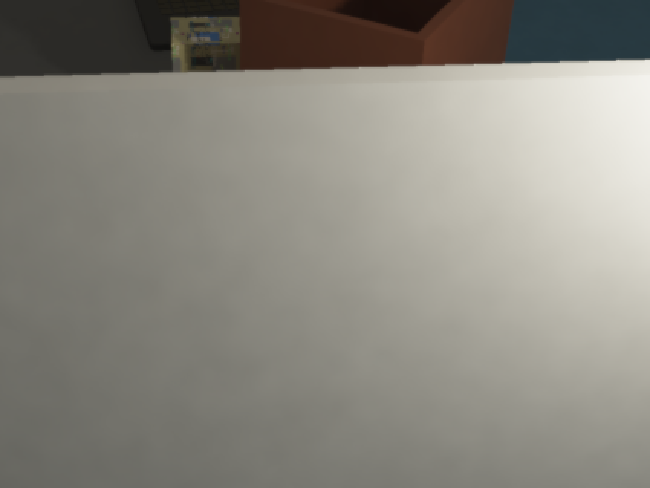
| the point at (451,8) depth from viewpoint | 1052 mm. |
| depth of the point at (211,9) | 1520 mm. |
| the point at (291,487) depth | 844 mm. |
